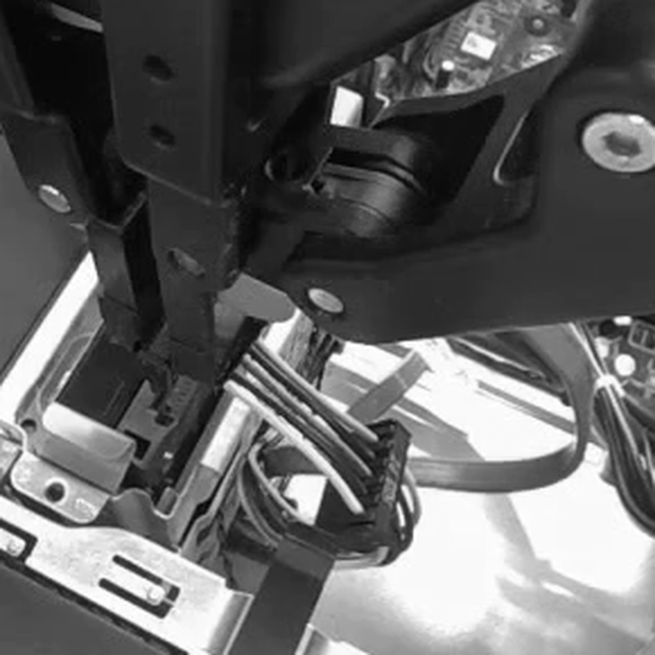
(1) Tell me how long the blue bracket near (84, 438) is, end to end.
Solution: 1.8 cm
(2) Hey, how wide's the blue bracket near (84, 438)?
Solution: 1.0 cm
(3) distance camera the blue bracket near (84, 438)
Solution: 15.7 cm
